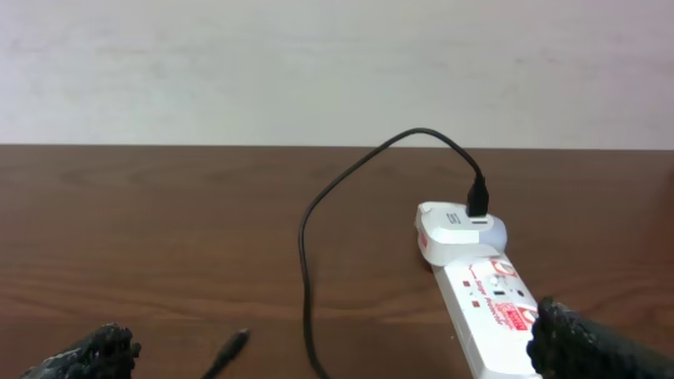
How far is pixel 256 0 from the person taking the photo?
1.702ft

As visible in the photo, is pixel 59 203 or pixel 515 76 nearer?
pixel 59 203

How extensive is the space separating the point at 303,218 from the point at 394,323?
0.508 ft

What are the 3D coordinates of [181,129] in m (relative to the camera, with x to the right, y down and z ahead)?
(-0.233, -0.090, 0.598)

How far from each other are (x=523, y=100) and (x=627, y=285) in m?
0.301

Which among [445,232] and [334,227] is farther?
[334,227]

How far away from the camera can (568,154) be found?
61.1 cm

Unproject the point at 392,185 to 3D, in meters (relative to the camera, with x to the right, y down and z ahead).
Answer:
(0.068, -0.004, 0.510)

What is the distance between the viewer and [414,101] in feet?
1.907

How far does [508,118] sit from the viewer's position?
1.946ft

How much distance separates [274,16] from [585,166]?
468 mm

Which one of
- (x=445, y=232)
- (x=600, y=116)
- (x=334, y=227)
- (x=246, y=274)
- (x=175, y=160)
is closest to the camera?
(x=445, y=232)

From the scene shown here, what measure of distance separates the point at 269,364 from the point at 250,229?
16.8cm

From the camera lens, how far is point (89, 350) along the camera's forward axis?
0.076 metres

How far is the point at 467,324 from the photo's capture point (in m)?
0.280

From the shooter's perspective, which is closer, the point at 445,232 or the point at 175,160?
the point at 445,232

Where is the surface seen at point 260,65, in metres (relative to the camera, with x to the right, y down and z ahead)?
(-0.105, -0.169, 0.556)

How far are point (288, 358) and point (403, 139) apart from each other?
0.402 m

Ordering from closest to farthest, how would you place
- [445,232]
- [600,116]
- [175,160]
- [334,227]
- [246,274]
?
[445,232] → [246,274] → [334,227] → [175,160] → [600,116]

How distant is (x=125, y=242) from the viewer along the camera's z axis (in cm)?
38.9

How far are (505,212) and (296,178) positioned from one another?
250 millimetres

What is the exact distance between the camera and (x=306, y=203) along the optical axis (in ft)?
1.536

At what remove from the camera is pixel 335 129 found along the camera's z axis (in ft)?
1.971
